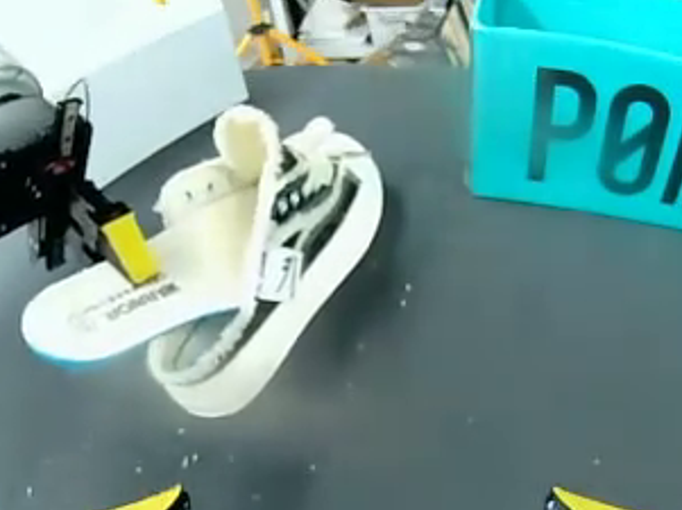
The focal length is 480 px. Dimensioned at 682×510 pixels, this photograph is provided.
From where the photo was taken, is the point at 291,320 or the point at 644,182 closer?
the point at 291,320

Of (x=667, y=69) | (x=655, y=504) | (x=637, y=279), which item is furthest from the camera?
(x=637, y=279)

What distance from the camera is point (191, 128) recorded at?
597mm

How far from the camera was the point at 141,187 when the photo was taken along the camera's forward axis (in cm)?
51.9

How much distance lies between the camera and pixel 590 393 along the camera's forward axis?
10.20 inches

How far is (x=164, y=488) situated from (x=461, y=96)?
512 mm

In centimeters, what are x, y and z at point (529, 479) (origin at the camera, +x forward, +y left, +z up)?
(23.0, -10.5, -12.2)

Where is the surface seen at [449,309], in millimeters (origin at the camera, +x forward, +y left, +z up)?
(323, -75, -37)

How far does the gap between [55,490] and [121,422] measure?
0.07 m

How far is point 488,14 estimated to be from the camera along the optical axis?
1.310 ft

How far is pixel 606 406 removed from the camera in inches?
9.86

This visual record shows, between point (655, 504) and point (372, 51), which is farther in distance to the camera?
point (372, 51)

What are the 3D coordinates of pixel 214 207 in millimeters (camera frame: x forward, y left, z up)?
(320, 86, 34)

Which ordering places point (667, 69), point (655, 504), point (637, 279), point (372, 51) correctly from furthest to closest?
1. point (372, 51)
2. point (637, 279)
3. point (667, 69)
4. point (655, 504)

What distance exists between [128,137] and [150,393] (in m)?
0.35

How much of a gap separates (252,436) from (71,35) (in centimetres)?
177.9

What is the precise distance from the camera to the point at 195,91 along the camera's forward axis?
58.0 cm

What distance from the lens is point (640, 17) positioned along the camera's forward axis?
44.5 cm

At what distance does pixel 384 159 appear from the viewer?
0.47 metres

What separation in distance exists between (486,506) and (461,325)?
0.409 feet

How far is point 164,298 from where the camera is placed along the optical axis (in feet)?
0.81

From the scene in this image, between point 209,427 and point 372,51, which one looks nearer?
point 209,427

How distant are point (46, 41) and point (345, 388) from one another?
1.75 m
